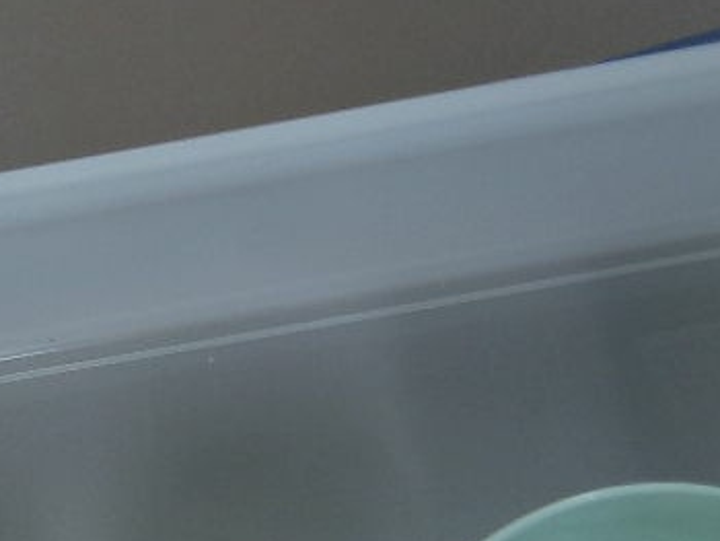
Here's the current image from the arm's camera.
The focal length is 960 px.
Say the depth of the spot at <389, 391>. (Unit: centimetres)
26.6 cm
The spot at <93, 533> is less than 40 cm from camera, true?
Yes
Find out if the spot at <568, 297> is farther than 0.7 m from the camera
No
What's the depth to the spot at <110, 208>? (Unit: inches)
7.4 in
